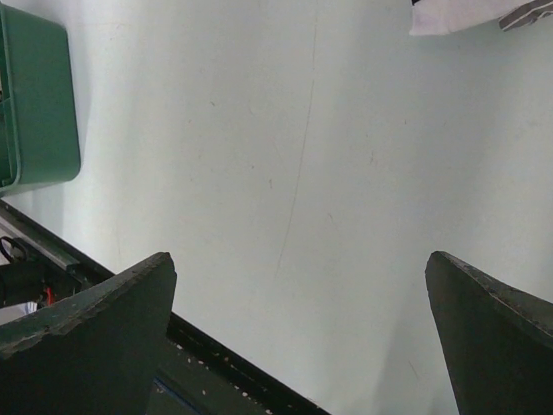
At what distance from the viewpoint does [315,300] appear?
388 mm

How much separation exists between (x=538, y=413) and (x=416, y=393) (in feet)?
0.947

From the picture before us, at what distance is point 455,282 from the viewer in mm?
119

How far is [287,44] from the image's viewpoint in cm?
38.8

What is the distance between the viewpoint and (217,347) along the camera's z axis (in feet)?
1.617

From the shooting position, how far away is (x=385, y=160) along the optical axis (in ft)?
1.114

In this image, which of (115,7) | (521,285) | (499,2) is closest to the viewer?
(499,2)

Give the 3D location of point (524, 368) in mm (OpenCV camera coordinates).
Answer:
(49, 32, 81)

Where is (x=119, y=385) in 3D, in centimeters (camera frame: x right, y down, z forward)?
(-3.8, 4.3, 10.6)

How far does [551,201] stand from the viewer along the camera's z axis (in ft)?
0.889

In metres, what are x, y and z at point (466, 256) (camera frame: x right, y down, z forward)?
(0.139, 0.036, 0.306)

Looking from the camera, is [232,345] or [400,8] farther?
[232,345]

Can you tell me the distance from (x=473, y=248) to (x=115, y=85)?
0.459 meters

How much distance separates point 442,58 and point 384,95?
5.0cm

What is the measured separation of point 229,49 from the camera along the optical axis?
1.413ft

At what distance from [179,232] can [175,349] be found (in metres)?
0.138

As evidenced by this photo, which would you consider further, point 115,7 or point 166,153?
point 115,7

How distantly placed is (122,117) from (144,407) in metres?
0.477

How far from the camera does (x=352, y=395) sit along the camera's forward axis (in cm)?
37.1

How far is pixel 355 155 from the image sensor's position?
0.355m

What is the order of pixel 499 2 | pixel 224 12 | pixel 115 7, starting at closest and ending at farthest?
1. pixel 499 2
2. pixel 224 12
3. pixel 115 7

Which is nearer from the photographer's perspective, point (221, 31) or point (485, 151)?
point (485, 151)

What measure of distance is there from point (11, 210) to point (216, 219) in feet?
1.591
